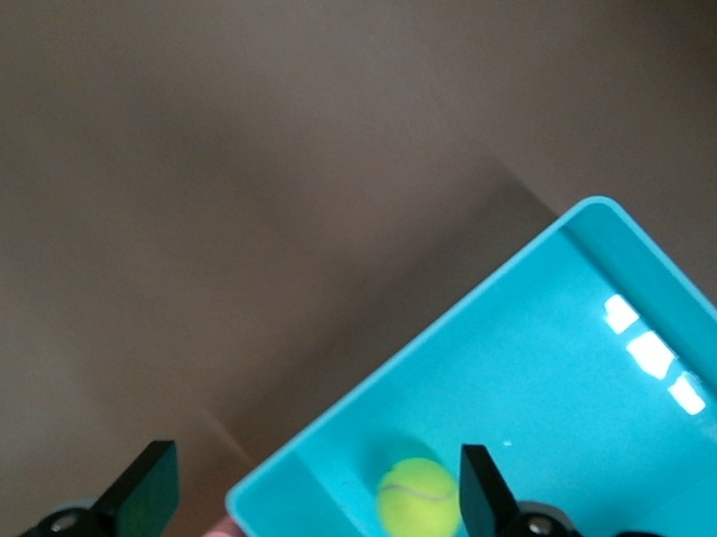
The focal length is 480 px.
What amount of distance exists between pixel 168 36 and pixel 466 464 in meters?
0.415

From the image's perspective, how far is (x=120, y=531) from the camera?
0.368 feet

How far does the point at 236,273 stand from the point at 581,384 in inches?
11.35

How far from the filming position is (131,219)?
423 mm

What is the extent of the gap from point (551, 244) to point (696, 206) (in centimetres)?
10.0

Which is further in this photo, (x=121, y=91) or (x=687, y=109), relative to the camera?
(x=121, y=91)

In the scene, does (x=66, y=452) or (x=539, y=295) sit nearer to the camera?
(x=539, y=295)

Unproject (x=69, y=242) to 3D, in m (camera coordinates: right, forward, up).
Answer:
(-0.264, 0.436, 0.024)

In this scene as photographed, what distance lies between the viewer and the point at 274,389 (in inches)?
16.09

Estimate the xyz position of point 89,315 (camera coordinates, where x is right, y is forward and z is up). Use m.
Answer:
(-0.247, 0.437, -0.044)

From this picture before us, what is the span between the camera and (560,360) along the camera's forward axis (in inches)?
14.34

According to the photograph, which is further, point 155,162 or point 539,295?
point 155,162

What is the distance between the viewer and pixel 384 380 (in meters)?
0.391

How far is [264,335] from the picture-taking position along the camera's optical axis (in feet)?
1.336

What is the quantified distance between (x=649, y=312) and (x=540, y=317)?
7.2 centimetres

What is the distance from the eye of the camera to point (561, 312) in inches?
14.26

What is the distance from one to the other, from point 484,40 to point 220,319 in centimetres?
30.6

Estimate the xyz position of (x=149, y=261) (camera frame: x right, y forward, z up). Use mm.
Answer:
(-184, 423, 7)

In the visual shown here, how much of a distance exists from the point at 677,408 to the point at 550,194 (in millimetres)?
183

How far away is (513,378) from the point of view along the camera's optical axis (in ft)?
1.219

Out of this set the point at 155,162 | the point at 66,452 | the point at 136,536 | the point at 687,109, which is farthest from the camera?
the point at 66,452

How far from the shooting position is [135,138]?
41.8cm

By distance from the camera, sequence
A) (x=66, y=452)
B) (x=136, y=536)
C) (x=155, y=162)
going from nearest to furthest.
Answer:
(x=136, y=536), (x=155, y=162), (x=66, y=452)
